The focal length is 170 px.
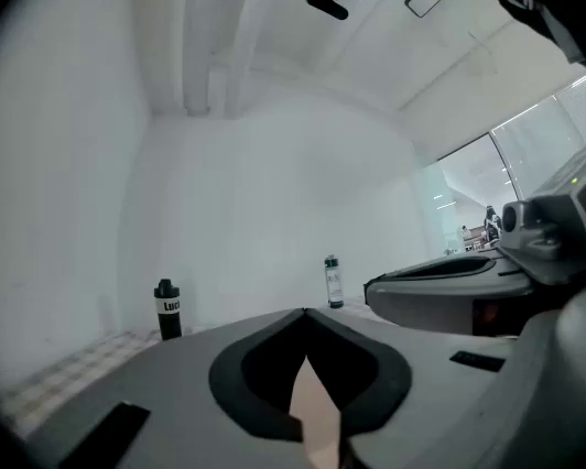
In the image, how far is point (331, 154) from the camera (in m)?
1.07

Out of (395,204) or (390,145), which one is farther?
(390,145)

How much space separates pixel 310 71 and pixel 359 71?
738 mm

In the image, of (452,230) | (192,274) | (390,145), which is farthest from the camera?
(452,230)

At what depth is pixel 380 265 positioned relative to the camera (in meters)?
1.02

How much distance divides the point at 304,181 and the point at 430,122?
2436 millimetres

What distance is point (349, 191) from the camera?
1.06 meters

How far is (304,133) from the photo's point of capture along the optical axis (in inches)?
40.62

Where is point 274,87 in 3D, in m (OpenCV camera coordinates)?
(-0.172, -1.174, 1.048)

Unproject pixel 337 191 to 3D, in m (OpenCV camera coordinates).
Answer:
(0.287, -0.282, 1.019)

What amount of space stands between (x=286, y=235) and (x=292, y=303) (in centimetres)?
33.7

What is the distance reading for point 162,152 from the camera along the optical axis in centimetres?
68.4

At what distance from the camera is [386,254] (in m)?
1.06

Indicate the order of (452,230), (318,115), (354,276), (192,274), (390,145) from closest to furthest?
(192,274)
(354,276)
(318,115)
(390,145)
(452,230)

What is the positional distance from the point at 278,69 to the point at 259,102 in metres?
0.78

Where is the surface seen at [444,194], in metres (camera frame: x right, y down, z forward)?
(2.133, -0.543, 1.753)

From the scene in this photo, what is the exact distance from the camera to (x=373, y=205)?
1120mm

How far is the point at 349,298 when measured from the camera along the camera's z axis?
881mm

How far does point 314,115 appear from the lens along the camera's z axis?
112.0 centimetres

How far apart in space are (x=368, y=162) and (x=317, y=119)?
1.790 feet

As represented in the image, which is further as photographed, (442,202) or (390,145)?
(442,202)

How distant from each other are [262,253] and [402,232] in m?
1.11

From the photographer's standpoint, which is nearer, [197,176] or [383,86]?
[197,176]
